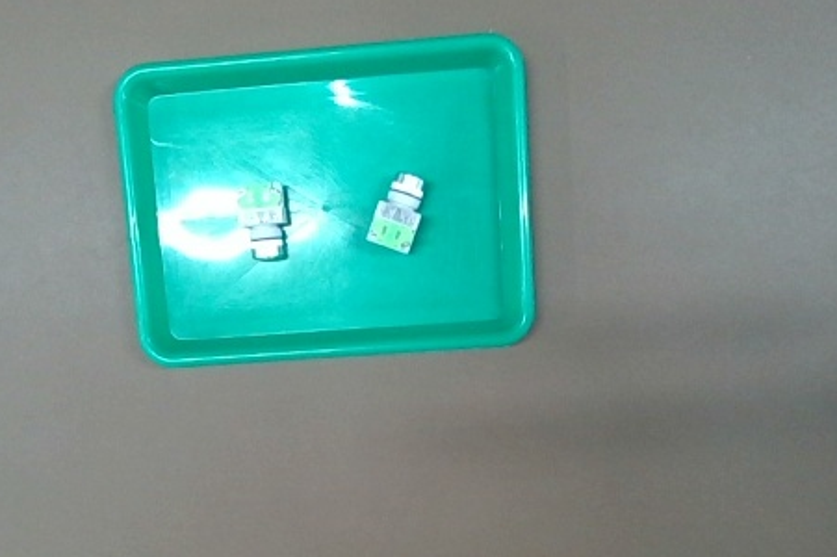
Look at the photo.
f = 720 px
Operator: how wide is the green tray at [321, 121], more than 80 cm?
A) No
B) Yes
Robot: A) No
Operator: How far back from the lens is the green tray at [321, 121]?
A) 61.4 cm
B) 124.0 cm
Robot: A) 61.4 cm
